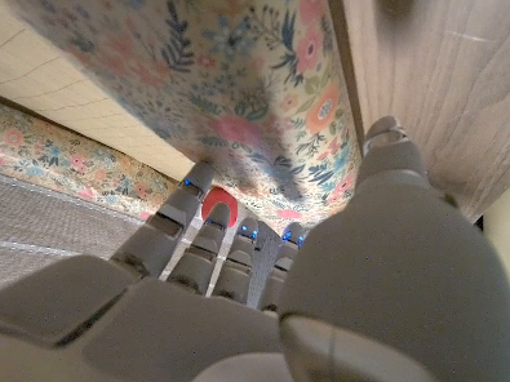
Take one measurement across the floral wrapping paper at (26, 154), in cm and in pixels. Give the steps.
Physical size ≈ 9.3 cm
Opposite edges: (18, 178), (38, 120)
Size in pixels = √((38 - 18)² + (178 - 120)²) = 61 px
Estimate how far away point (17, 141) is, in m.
0.42
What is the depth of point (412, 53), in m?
0.14
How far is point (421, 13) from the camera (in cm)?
11.7
